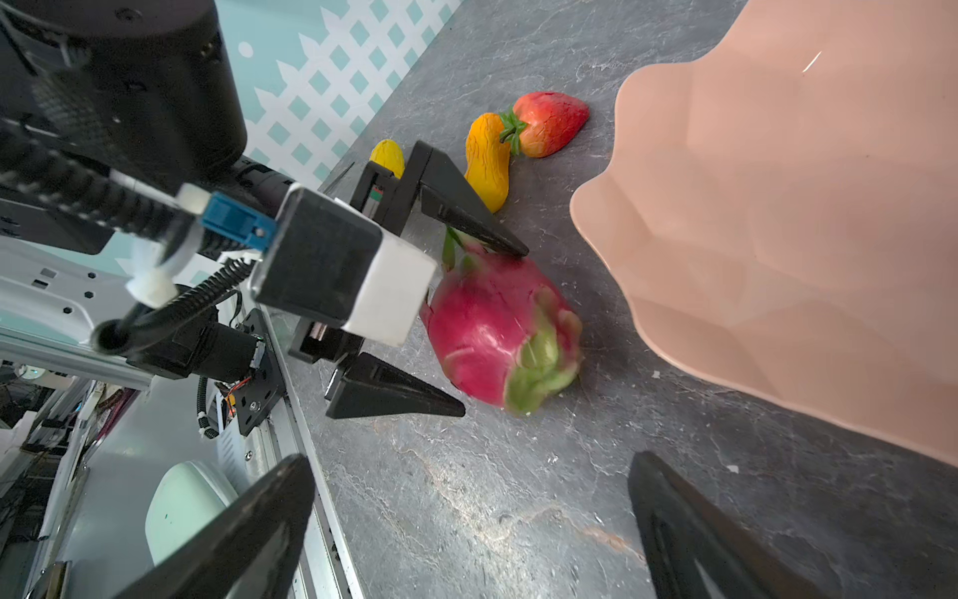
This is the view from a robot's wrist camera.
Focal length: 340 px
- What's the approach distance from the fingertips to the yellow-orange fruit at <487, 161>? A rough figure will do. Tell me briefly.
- Roughly 279 mm ahead of the tips.
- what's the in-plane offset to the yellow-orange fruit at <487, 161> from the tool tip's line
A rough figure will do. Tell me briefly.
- 19 mm right and 42 mm up in the tool frame.
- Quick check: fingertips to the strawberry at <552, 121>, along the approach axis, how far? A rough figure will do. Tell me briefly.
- Looks like 272 mm.
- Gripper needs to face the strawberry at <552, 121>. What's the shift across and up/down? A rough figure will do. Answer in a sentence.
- Move 77 mm right and 75 mm up to align with the strawberry at <552, 121>.
